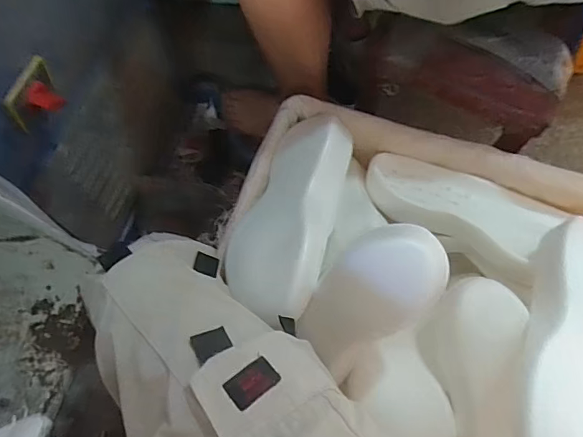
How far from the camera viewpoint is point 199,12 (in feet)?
4.095

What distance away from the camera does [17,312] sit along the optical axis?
24.19 inches

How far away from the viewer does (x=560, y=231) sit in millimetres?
560

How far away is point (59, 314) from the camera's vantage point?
23.75 inches

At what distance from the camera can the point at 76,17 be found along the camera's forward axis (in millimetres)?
623

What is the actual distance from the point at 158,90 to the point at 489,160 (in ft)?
2.175

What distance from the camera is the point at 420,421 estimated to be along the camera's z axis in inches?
21.80

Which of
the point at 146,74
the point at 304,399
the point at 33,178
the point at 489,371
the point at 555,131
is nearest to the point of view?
the point at 304,399

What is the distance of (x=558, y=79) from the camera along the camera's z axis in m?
0.667

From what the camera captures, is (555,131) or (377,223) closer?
(377,223)

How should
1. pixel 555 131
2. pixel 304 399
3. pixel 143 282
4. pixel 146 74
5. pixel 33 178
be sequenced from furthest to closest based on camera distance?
1. pixel 555 131
2. pixel 146 74
3. pixel 33 178
4. pixel 143 282
5. pixel 304 399

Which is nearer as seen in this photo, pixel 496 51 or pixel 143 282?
pixel 143 282

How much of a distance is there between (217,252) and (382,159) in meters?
0.276

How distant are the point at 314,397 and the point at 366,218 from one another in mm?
254

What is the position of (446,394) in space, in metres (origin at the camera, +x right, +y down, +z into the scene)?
(0.189, 0.215, 0.575)

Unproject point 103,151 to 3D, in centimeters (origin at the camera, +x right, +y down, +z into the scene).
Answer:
(-33.6, -12.0, 84.5)

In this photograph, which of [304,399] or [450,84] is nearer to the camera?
[304,399]

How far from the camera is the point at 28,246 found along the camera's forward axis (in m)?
0.626

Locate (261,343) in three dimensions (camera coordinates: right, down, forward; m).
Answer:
(-0.027, 0.111, 0.418)

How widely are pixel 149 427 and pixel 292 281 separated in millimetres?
195

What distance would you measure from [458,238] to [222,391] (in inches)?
15.22

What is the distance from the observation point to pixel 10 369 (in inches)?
23.14

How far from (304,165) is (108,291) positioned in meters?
0.280
